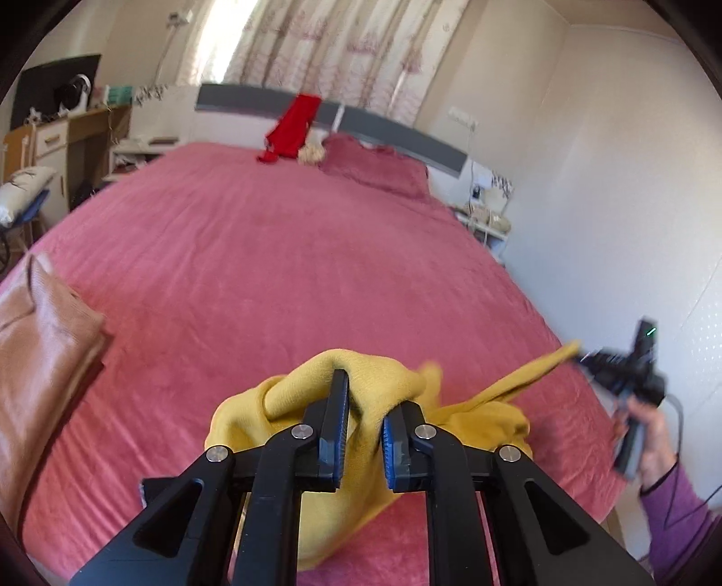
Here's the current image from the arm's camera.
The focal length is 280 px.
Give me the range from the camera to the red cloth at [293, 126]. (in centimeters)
128.4 cm

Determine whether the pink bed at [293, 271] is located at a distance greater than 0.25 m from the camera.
yes

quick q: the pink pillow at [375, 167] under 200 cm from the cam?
yes

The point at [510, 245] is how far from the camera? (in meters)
1.815 m

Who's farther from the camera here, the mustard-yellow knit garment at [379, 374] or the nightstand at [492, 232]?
the nightstand

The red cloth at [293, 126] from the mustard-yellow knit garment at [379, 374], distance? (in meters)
1.596 m

